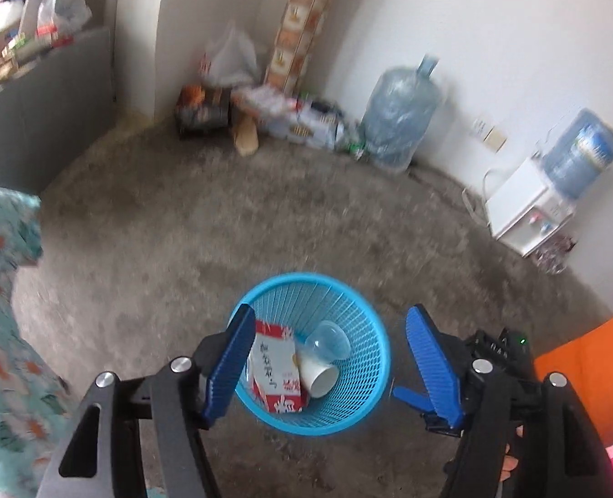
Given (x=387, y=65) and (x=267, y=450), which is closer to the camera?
(x=267, y=450)

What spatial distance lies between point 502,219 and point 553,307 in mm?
556

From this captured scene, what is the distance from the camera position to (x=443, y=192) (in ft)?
3.691

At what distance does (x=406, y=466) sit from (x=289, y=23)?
1420 millimetres

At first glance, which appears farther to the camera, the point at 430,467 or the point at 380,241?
the point at 380,241

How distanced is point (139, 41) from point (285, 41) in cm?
54.4

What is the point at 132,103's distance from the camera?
0.818 m

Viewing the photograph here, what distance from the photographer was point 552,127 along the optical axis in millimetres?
802

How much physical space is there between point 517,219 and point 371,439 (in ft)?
3.485

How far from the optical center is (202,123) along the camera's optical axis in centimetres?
80.2

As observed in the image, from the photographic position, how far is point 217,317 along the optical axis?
59.0cm

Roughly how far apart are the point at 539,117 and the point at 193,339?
1.507 m

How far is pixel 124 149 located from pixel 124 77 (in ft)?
1.008

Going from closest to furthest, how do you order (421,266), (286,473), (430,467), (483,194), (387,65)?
(286,473) < (430,467) < (421,266) < (387,65) < (483,194)

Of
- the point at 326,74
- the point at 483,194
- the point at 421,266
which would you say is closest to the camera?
the point at 421,266

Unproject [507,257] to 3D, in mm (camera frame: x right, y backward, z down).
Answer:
(910, -1035, 46)

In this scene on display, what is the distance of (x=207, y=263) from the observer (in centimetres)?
65.2

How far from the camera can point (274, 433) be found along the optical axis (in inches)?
19.05

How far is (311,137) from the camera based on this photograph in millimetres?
977

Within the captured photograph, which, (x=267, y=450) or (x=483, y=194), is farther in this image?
(x=483, y=194)

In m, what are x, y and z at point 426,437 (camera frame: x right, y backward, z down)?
(0.290, -0.541, 0.482)

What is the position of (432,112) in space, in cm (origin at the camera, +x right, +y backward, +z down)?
(46.1, -87.3, -51.0)

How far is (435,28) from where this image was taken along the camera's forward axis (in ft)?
2.493
